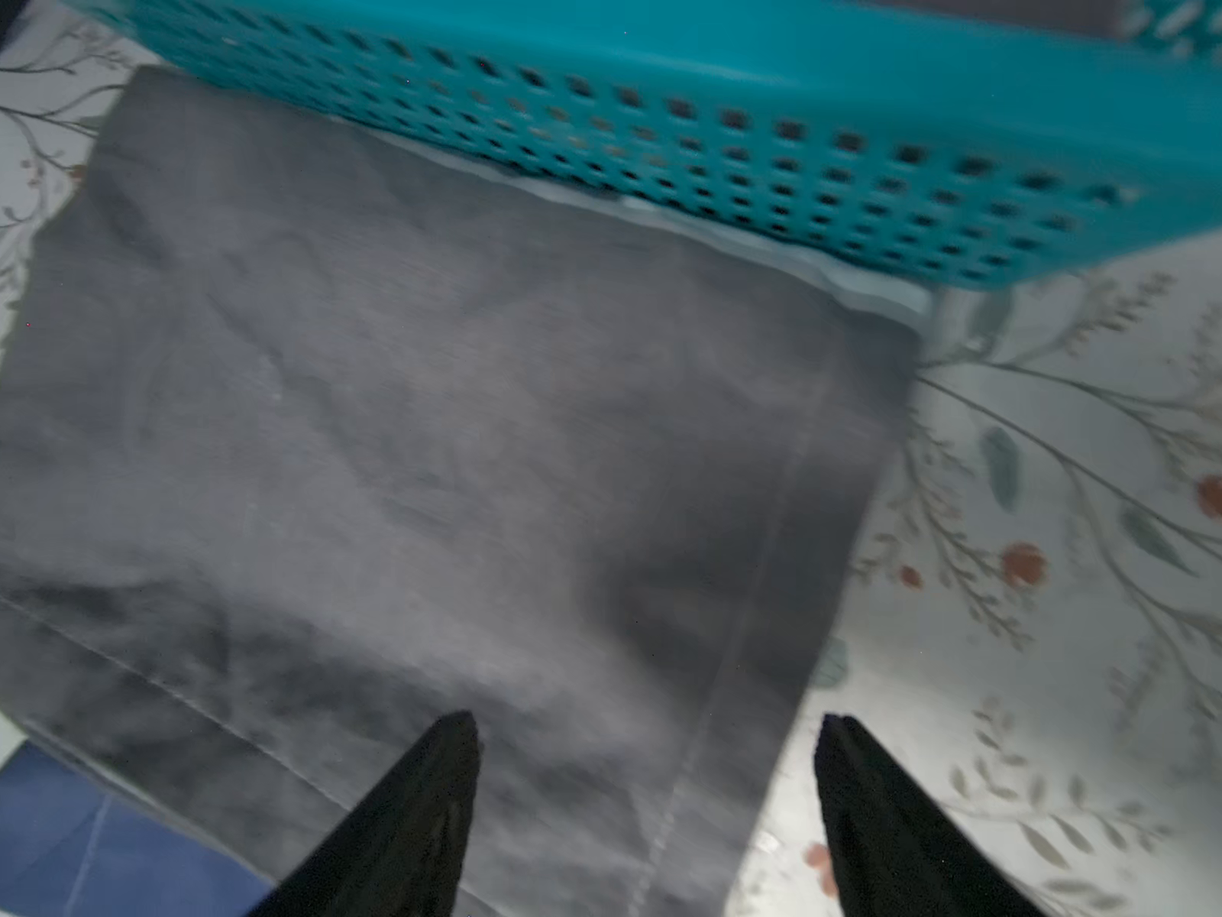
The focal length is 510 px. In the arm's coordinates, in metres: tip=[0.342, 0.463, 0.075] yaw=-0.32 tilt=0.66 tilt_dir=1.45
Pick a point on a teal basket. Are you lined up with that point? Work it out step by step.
Teal basket: at (951, 150)
Spot straight below the gripper: (681, 695)
Error right in the picture ≈ 0.050 m
Error up in the picture ≈ 0.094 m
Picture right, in the arm's axes = (cos(yaw), sin(yaw)) = (cos(-0.32), sin(-0.32)) = (0.949, -0.315)
Picture up, in the arm's axes = (-sin(yaw), cos(yaw)) = (0.315, 0.949)
Move = error right × picture right + error up × picture up = 0.050 × (0.949, -0.315) + 0.094 × (0.315, 0.949) = (0.077, 0.073) m
Target = tip + move = (0.342, 0.463) + (0.077, 0.073) = (0.419, 0.536) m
Distance to move = √(0.077² + 0.073²) = 0.106 m
Lined up (within 0.02 m)? 0.106 ≥ 0.02, so no
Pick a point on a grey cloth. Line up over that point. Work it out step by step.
Grey cloth: at (411, 444)
Spot straight below the gripper: (681, 695)
Error right in the picture ≈ -0.075 m
Error up in the picture ≈ 0.060 m
Picture right, in the arm's axes = (cos(yaw), sin(yaw)) = (cos(-0.32), sin(-0.32)) = (0.949, -0.315)
Picture up, in the arm's axes = (-sin(yaw), cos(yaw)) = (0.315, 0.949)
Move = error right × picture right + error up × picture up = -0.075 × (0.949, -0.315) + 0.060 × (0.315, 0.949) = (-0.052, 0.081) m
Target = tip + move = (0.342, 0.463) + (-0.052, 0.081) = (0.290, 0.544) m
Distance to move = √((-0.052)² + 0.081²) = 0.096 m
Lined up already (within 0.02 m)? 0.096 ≥ 0.02, so no
